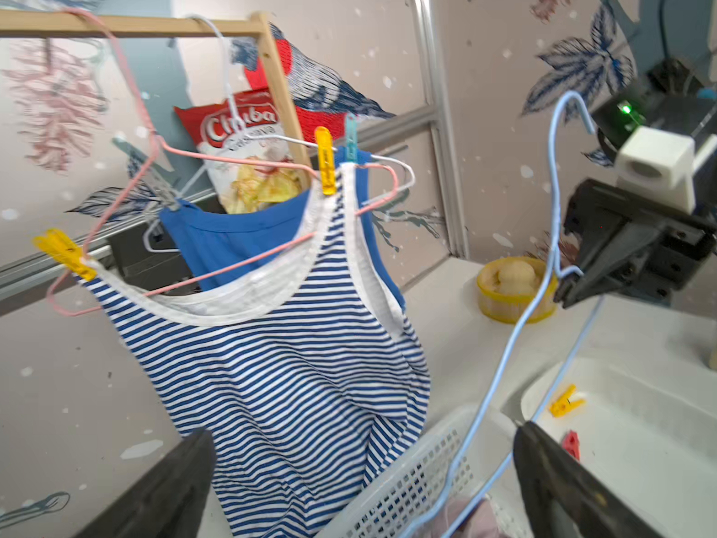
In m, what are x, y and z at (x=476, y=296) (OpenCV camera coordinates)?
(0.299, 0.065, 0.780)

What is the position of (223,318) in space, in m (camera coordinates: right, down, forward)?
(-0.151, 0.052, 0.348)

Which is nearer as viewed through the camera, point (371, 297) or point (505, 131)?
point (371, 297)

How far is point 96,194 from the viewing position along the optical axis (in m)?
0.498

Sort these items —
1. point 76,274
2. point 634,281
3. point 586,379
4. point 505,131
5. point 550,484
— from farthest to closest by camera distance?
point 505,131
point 586,379
point 76,274
point 634,281
point 550,484

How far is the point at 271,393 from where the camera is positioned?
0.381m

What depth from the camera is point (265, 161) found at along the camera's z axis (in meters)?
0.531

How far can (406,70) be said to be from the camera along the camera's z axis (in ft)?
2.564

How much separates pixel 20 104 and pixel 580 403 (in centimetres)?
91.6

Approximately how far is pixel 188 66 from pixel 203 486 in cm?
64.2

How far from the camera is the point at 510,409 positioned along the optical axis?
0.508 m

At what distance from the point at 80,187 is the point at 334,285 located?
1.504 feet

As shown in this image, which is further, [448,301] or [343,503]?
[448,301]

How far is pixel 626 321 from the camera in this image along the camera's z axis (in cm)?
58.9

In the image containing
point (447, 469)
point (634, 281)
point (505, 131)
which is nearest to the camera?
point (634, 281)

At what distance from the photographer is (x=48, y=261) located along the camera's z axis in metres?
0.436

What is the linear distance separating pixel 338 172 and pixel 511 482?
1.386ft

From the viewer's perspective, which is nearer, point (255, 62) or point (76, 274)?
point (76, 274)

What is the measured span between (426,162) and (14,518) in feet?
3.593

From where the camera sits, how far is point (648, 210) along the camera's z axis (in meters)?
0.243

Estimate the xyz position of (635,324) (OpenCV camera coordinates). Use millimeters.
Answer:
(520, 97, 578)

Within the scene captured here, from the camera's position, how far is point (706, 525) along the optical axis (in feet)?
1.104

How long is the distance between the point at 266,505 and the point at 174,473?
17.03 inches
